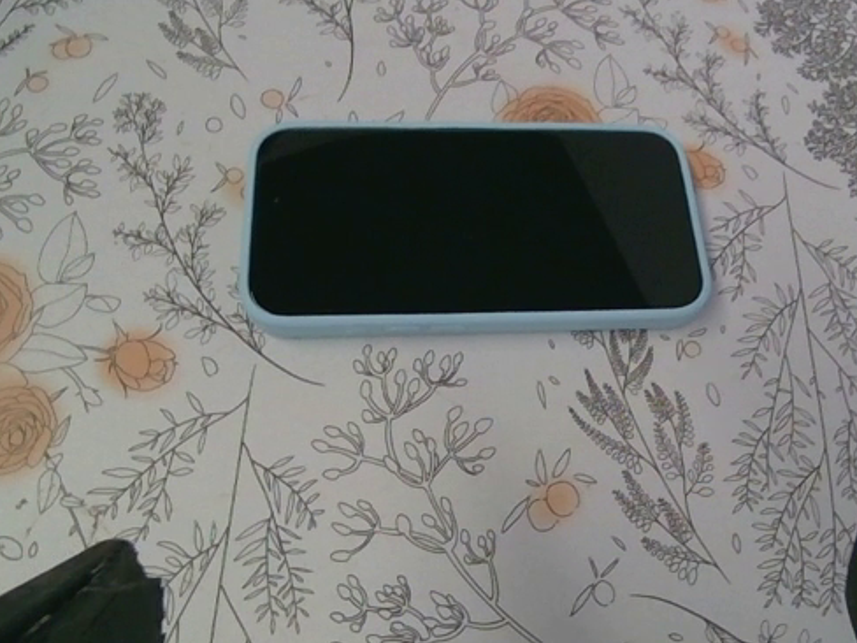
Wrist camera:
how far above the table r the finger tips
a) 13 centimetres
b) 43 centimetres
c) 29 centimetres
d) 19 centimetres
a) 13 centimetres
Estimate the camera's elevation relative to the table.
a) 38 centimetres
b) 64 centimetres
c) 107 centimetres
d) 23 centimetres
d) 23 centimetres
